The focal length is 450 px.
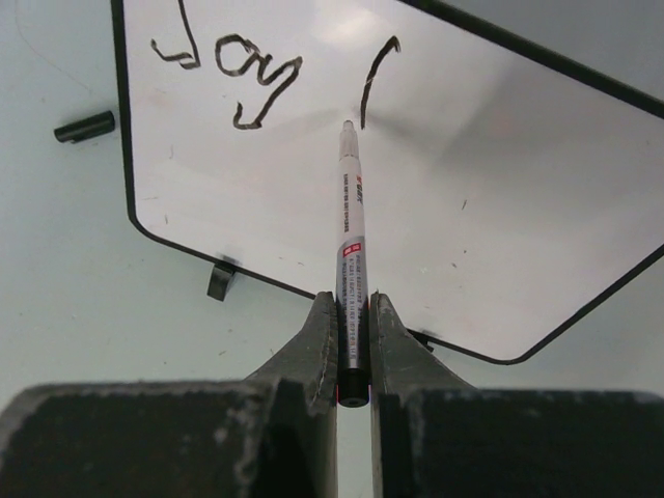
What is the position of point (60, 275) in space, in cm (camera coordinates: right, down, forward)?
(-19.9, 1.9, 33.8)

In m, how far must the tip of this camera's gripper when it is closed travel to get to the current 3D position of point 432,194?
0.12

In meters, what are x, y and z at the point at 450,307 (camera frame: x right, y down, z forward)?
(0.082, 0.040, 0.303)

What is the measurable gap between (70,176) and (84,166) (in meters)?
0.01

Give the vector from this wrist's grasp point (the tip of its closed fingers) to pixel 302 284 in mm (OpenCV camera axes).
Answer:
(-29, 8, 176)

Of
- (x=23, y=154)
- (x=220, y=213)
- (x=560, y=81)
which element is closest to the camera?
(x=560, y=81)

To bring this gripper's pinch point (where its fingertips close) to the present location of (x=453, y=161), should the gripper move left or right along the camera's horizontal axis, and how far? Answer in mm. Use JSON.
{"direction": "right", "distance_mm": 55}

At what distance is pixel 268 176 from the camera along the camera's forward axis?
0.869 ft

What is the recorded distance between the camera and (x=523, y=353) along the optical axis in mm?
317

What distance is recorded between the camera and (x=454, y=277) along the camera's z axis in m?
0.28

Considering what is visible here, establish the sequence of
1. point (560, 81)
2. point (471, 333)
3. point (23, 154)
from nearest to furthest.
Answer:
point (560, 81)
point (471, 333)
point (23, 154)

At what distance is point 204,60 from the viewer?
0.726 ft

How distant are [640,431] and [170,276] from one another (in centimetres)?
34.1

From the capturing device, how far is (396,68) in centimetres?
20.2

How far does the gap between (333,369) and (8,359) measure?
34.8 cm

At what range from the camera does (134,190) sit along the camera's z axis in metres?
0.30

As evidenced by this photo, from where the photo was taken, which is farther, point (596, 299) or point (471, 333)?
point (471, 333)

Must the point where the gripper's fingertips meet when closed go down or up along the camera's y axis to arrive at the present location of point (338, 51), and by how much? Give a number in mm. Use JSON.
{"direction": "up", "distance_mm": 108}

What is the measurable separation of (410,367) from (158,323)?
0.970 ft

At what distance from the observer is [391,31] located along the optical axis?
19.2cm

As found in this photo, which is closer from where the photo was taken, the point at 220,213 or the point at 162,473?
the point at 162,473

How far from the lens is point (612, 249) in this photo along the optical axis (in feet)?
0.79

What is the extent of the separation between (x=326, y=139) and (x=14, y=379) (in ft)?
0.95

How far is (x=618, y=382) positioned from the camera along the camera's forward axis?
351mm

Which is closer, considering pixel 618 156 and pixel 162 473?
pixel 162 473

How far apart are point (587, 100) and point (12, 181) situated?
38.0 cm

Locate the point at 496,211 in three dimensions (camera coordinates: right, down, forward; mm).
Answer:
(92, -21, 243)
